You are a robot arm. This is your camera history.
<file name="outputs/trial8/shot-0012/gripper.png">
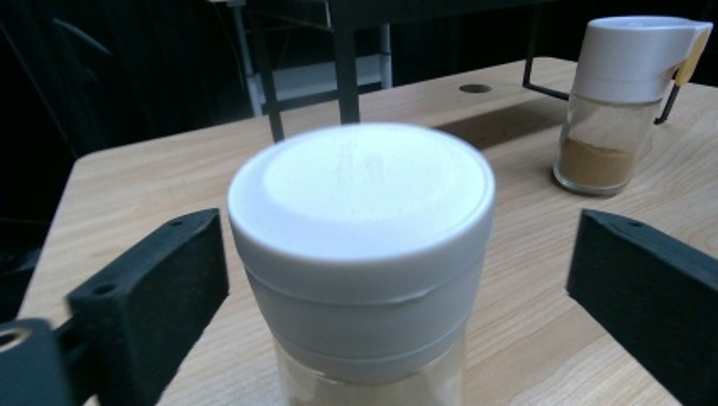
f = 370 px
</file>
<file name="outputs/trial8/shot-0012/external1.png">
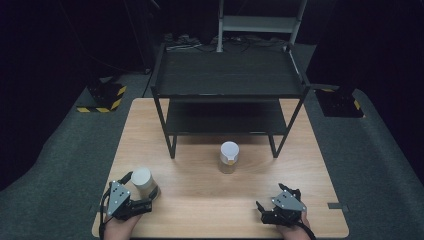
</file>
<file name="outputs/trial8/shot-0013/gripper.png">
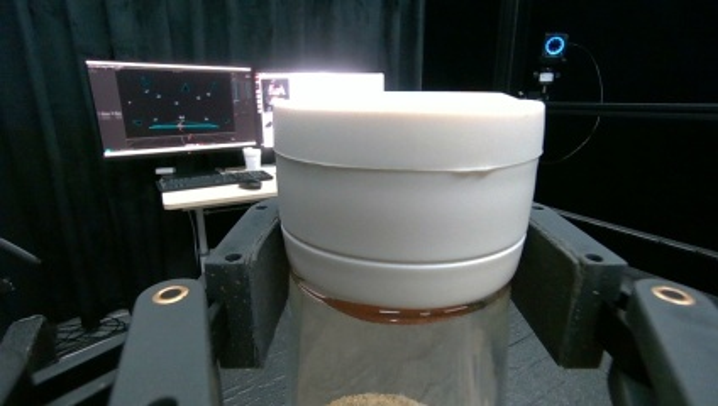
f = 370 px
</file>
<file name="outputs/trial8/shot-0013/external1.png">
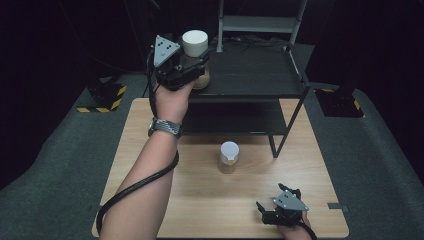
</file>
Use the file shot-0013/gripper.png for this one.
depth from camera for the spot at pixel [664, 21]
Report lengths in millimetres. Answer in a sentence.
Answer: Along the camera's viewing axis, the spot at pixel [664, 21] is 933 mm out.
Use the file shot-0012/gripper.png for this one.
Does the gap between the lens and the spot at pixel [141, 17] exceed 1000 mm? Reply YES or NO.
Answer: YES.
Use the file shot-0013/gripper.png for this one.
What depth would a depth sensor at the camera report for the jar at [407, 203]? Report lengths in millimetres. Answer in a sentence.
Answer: The range from the camera to the jar at [407, 203] is 57 mm.
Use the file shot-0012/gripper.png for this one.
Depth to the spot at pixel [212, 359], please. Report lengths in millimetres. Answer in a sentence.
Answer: The spot at pixel [212, 359] sits 164 mm from the camera.
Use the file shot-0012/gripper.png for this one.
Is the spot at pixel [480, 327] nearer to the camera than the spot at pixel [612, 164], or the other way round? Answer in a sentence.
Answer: In the comparison between the spot at pixel [612, 164] and the spot at pixel [480, 327], the closer to the camera is the spot at pixel [480, 327].
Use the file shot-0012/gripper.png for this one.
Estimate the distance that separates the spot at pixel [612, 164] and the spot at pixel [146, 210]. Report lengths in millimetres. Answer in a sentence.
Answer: The real-world distance between the spot at pixel [612, 164] and the spot at pixel [146, 210] is approximately 329 mm.
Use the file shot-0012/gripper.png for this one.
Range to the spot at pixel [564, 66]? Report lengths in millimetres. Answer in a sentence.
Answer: The range from the camera to the spot at pixel [564, 66] is 572 mm.
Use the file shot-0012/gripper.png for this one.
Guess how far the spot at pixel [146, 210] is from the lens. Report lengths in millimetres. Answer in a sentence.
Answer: Measured from the camera, the spot at pixel [146, 210] is 275 mm away.
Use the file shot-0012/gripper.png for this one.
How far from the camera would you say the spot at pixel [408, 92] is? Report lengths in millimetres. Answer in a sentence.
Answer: The range from the camera to the spot at pixel [408, 92] is 499 mm.
